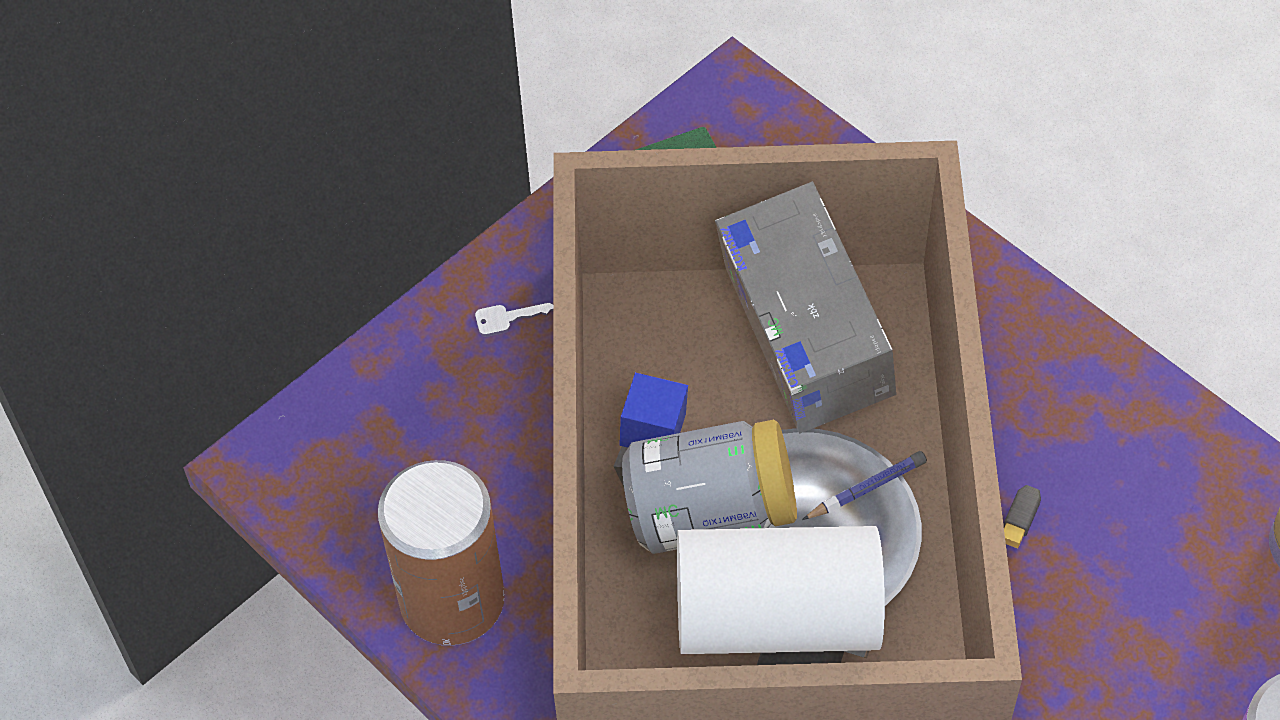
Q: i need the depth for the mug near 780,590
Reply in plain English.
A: From where the picture was taken, the mug near 780,590 is about 127 centimetres away.
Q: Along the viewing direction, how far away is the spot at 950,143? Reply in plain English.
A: The depth at the spot at 950,143 is 149 centimetres.
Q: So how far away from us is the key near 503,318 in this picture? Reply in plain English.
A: Looking through the camera, the key near 503,318 is about 157 centimetres away.
